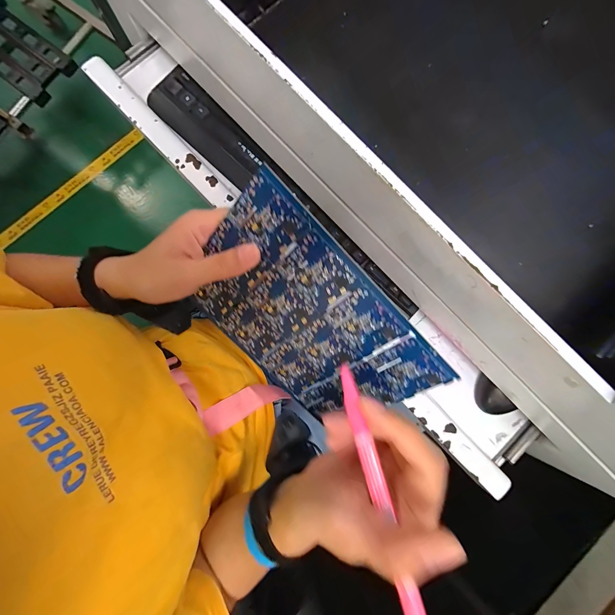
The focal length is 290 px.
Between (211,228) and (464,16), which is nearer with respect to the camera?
(211,228)

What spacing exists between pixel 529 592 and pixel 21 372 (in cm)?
53.1

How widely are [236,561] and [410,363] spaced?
254 mm

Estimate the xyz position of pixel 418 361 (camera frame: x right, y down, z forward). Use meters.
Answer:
(0.079, 0.039, 0.209)

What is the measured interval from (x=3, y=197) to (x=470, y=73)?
152.3 centimetres

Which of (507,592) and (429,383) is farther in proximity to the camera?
(507,592)

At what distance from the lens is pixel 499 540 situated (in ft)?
1.267

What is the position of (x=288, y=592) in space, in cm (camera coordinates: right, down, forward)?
(-2.5, 37.4, 38.6)

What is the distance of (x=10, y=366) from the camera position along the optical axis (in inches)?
6.65

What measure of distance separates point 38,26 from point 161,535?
1768 millimetres

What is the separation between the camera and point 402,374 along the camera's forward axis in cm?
21.9

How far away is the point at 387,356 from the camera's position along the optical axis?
0.215m

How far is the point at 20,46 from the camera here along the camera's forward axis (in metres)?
0.849

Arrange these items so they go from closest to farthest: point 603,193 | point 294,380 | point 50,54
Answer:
point 294,380 → point 603,193 → point 50,54

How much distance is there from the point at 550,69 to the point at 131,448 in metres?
0.622

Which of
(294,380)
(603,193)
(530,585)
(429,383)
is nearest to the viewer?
(429,383)

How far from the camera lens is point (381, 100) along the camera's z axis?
38.6cm

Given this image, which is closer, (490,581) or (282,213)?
(282,213)

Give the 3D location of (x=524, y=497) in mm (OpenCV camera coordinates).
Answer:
(289, 253, 392)

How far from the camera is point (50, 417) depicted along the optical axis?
0.172 meters

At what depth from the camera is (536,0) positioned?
33.4 cm

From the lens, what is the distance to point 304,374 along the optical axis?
0.829 ft

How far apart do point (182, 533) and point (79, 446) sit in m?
0.095
